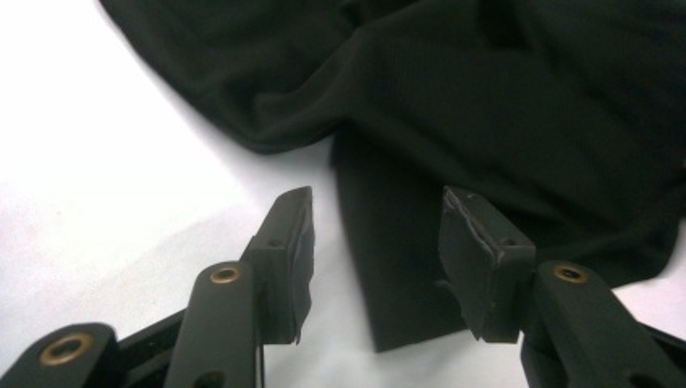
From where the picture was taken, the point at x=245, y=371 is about 1.9 in away.
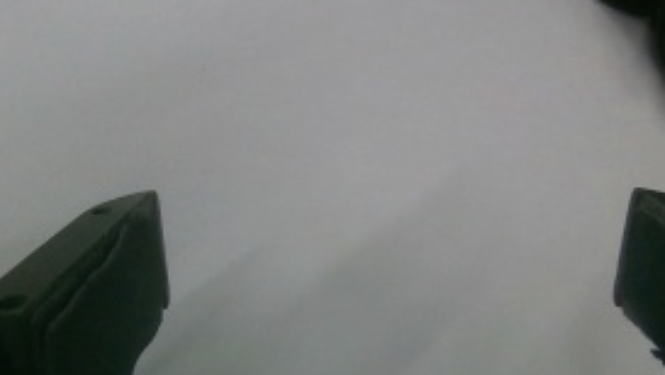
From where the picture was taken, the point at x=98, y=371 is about 2.8 in away.
